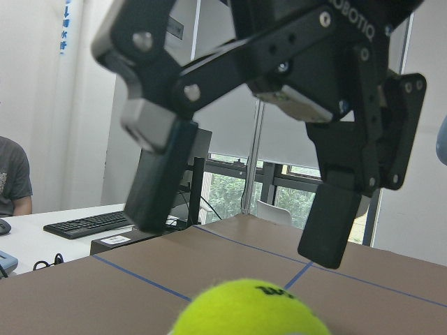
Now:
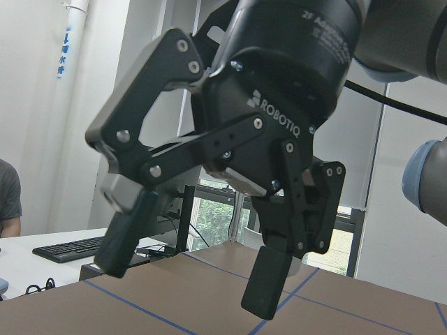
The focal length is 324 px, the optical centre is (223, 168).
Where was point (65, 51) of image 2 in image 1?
[66, 25]
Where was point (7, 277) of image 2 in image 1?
[17, 254]
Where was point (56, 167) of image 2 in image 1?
[65, 146]
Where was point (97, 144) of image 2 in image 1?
moved
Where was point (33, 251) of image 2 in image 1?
[44, 228]
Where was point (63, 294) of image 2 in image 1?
[72, 269]
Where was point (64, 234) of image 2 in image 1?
[75, 211]
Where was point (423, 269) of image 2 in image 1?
[443, 237]
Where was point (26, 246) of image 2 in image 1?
[37, 224]
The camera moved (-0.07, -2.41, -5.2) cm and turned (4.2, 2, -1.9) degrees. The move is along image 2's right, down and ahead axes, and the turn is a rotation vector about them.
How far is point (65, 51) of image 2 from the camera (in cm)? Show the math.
In image 1: (66, 25)
Lens distortion: small
Without the rotation = (66, 25) rotated by (-4.2, -2, 1.9) degrees = (61, 45)
Shift in y = 45 − 51 = -6 px, too small to triangulate
Depth by eye ≈ 231.1 cm
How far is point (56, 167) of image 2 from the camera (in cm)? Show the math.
In image 1: (65, 146)
Lens distortion: small
Without the rotation = (65, 146) rotated by (-4.2, -2, 1.9) degrees = (52, 164)
Shift in x = 52 − 56 = -4 px, too small to triangulate
Depth by eye ≈ 235.1 cm
